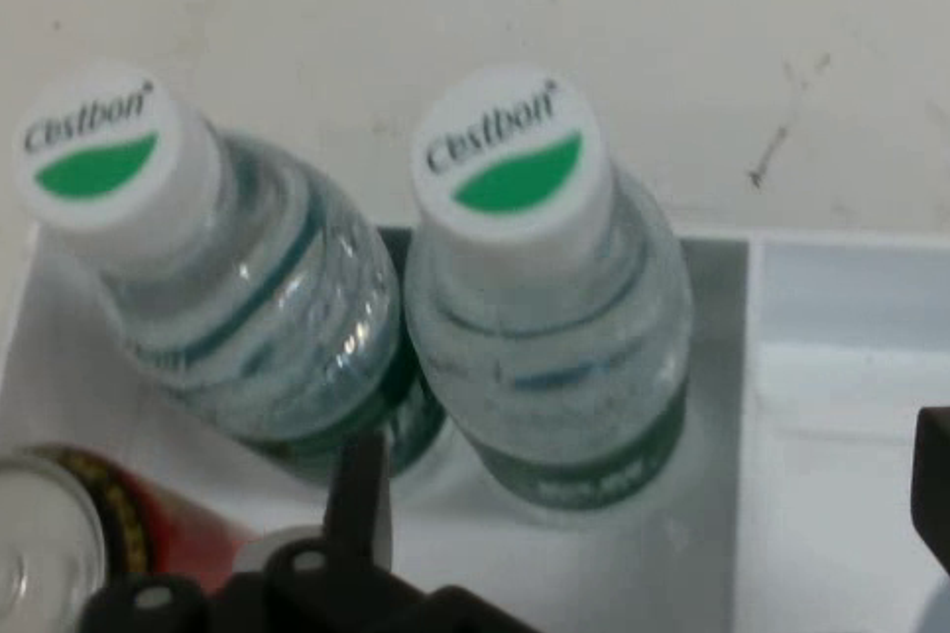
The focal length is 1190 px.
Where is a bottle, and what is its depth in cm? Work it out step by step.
Location: (248, 289)
Edges: (139, 365), (326, 179)
Span in the image = √((326 - 139)² + (365 - 179)²) = 264 px
Real span ≈ 5.6 cm
Depth = focal length × real span / span in the image = 1190 × 5.6 / 264 = 25.2 cm
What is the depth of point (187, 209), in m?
0.215
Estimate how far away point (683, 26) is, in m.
0.416
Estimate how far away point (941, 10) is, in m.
0.401
